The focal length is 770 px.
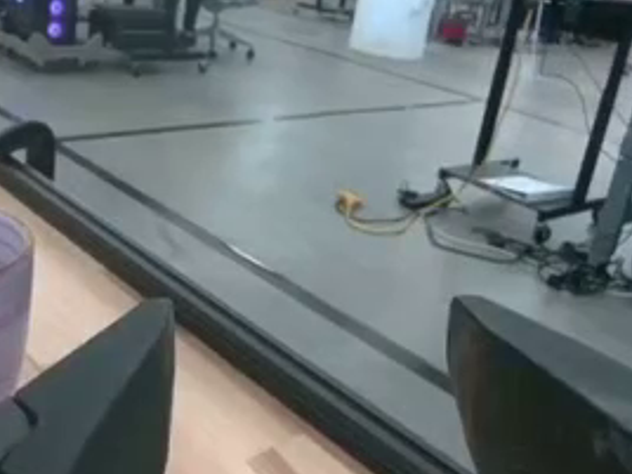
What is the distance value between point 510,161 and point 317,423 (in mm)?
3545

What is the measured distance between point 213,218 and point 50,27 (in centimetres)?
225.0

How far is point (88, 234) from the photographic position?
0.545 metres

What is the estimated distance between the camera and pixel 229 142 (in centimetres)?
389.5

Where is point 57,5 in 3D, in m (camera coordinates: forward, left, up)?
(4.378, 1.550, 1.384)

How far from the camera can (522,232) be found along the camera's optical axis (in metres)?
3.363

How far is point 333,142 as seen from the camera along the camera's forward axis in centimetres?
418.8

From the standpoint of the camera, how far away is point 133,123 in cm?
383.8

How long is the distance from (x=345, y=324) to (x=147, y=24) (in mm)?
3065

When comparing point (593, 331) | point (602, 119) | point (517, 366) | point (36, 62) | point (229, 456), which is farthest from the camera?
point (36, 62)

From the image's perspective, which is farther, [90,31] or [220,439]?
[90,31]

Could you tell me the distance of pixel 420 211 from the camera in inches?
134.32

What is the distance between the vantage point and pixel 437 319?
2.536 metres

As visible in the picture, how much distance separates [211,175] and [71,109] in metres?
1.012

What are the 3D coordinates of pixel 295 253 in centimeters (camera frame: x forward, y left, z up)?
(279.4, 8.1, -5.8)

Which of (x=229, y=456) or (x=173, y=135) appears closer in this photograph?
(x=229, y=456)

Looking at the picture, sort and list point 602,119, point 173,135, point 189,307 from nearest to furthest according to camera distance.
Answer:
1. point 189,307
2. point 602,119
3. point 173,135

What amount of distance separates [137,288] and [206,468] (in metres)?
0.174

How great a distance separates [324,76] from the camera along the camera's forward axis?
5.233m

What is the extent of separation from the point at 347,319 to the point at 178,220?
2.725ft

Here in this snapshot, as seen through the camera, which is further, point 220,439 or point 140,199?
point 140,199

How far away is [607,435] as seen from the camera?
72 millimetres

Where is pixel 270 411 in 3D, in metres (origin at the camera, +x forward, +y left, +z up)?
(0.409, 0.025, -0.092)
